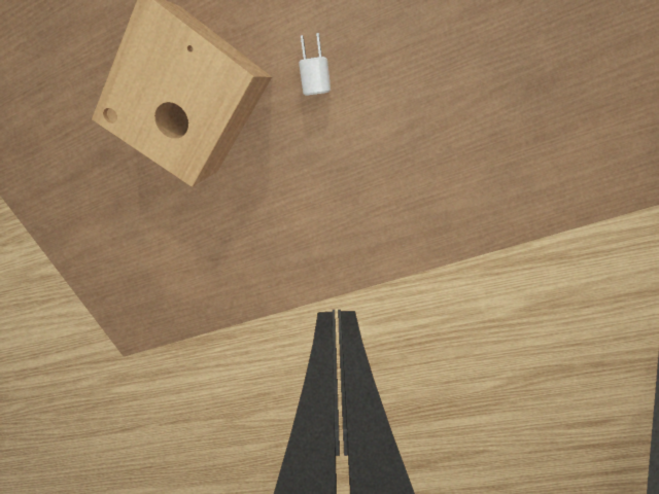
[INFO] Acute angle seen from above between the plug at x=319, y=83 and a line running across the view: 83°
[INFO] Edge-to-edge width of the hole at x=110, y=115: 0.4 inches
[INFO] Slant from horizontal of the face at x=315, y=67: 2°
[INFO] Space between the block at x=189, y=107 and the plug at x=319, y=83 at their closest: 1.1 inches
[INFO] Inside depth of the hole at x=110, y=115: 0.2 inches
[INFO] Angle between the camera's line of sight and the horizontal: 65°
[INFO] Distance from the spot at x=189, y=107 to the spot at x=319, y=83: 4.0 inches
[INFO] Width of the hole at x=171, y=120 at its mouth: 1.1 inches
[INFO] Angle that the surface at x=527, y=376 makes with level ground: 0°
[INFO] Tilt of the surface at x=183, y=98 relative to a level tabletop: 0°
